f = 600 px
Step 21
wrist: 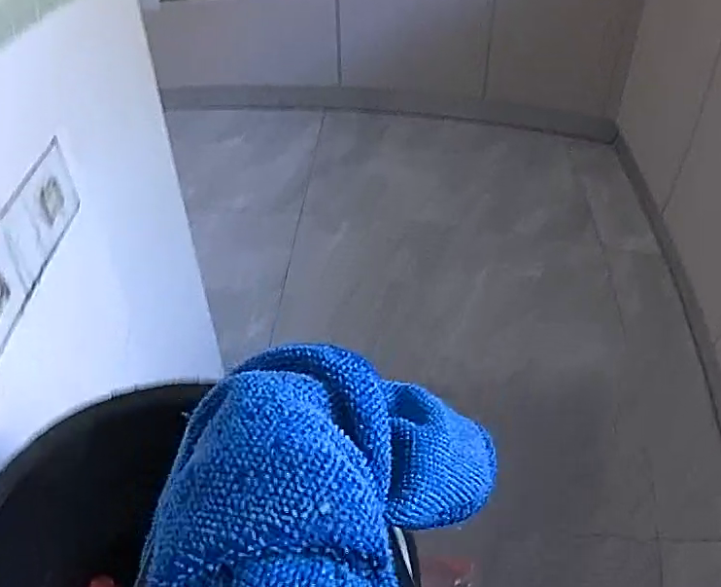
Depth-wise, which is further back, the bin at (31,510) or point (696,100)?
Point (696,100) is farther.

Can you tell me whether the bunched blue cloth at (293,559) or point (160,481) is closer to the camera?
The bunched blue cloth at (293,559).

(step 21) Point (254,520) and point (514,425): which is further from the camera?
My answer is point (514,425).

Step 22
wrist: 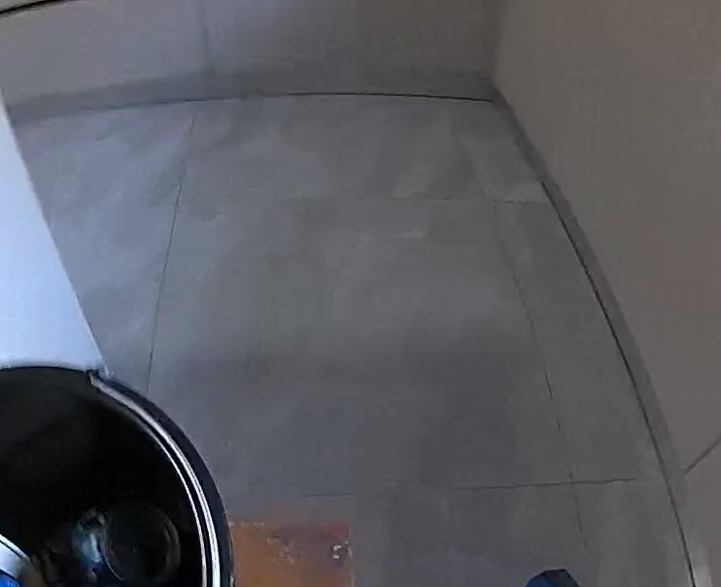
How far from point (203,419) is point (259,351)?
That's roughly 17.3 cm.

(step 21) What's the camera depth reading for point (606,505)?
Point (606,505) sits about 94.0 cm away.

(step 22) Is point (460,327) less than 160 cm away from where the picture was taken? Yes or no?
yes

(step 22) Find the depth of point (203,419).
Looks like 98.0 cm.

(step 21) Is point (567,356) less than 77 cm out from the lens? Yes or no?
no

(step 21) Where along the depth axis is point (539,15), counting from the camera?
Its depth is about 148.3 cm.

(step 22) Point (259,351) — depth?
The camera is 108.8 cm from point (259,351).

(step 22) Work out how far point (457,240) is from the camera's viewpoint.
Roughly 134.4 cm.

